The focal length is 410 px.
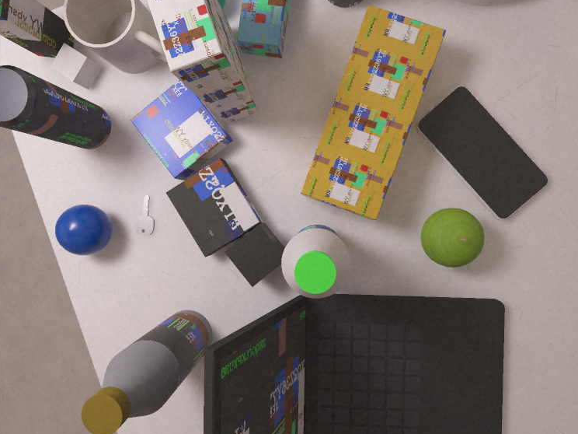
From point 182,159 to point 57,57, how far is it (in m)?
0.180

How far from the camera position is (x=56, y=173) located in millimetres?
486

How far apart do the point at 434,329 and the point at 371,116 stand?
23.8cm

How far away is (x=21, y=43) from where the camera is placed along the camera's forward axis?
445 millimetres

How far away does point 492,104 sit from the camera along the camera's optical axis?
446mm

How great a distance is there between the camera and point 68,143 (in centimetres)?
43.8

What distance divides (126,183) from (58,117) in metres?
0.113

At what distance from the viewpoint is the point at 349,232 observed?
460 mm

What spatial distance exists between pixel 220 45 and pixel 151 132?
185 millimetres

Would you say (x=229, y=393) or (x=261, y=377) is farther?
(x=261, y=377)

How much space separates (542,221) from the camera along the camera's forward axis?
17.47 inches

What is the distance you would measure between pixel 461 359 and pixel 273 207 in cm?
26.6

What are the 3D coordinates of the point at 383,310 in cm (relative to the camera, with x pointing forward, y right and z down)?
(44.7, 10.4, 10.3)

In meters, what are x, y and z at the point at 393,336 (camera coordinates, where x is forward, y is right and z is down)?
(0.445, 0.115, 0.131)

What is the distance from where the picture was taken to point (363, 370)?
17.66 inches

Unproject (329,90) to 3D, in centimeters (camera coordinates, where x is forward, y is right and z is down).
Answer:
(46.0, 4.5, -14.2)

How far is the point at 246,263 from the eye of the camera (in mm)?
423

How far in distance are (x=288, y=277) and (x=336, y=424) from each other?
0.221 meters

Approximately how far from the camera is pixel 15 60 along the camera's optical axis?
48.8cm
